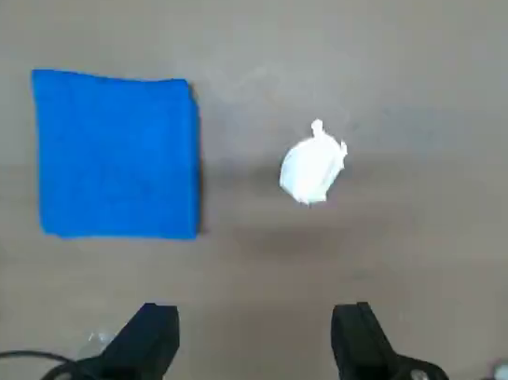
The blue cloth — depth? -> The estimated depth of the blue cloth from the camera is 15.7 inches.
Planning a pinch grasp: is the blue cloth narrower than the 20 inches finger gap? (yes/no) -> Yes.
What width must the gripper clear to close on the used tissue? -> To fit around the used tissue, the fingers should spread 3.1 inches.
Can you tell how far the used tissue is from the camera? -> The camera's distance to the used tissue comes out to 15.9 inches.
